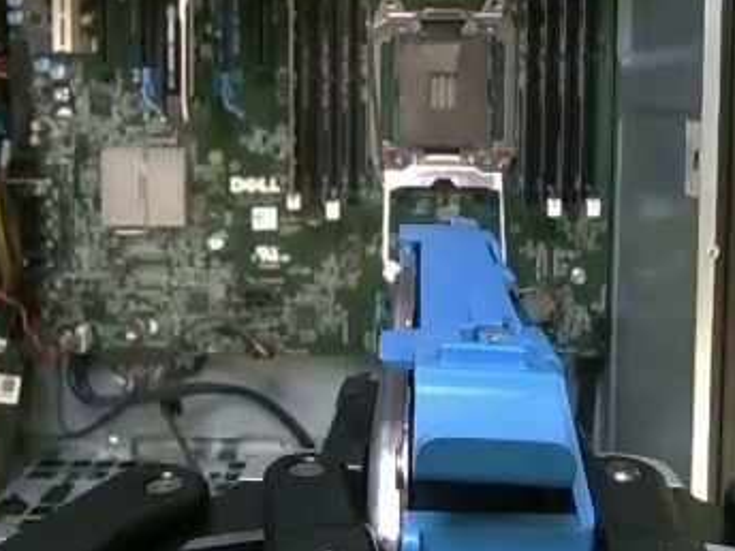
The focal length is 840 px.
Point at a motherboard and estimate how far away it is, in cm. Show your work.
Position in the image: (313, 30)
Endpoints: (14, 71), (612, 79)
Apparent size = √((612 - 14)² + (79 - 71)²) = 598 px
Actual size ≈ 31.5 cm
Distance = focal length × actual size / apparent size = 840 × 31.5 / 598 = 44.2 cm
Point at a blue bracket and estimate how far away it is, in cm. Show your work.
Position in the image: (494, 434)
Endpoints: (413, 434), (572, 422)
Apparent size = √((572 - 413)² + (434 - 422)²) = 159 px
Actual size ≈ 1.9 cm
Distance = focal length × actual size / apparent size = 840 × 1.9 / 159 = 10.0 cm
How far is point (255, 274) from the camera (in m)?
0.453
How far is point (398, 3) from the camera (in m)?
0.442
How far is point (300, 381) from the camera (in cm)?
46.5
